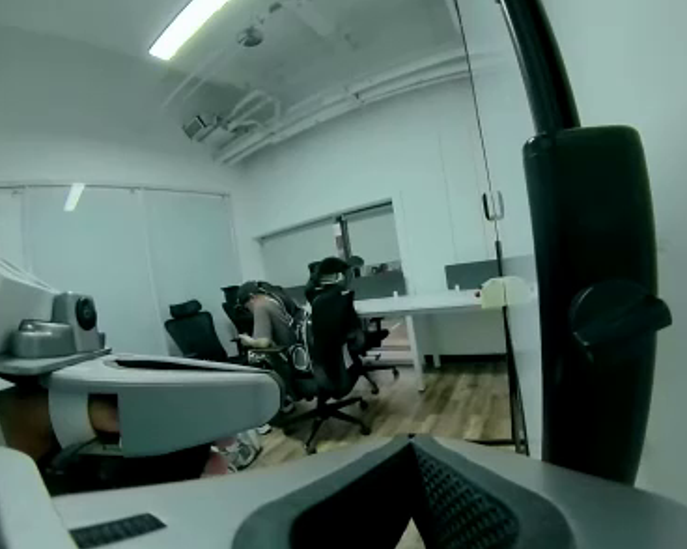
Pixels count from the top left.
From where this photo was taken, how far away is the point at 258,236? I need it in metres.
about 4.02 meters
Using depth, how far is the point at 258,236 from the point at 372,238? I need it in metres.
about 1.74 meters
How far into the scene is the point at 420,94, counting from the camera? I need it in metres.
about 2.64 meters
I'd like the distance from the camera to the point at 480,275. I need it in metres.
about 2.26 meters
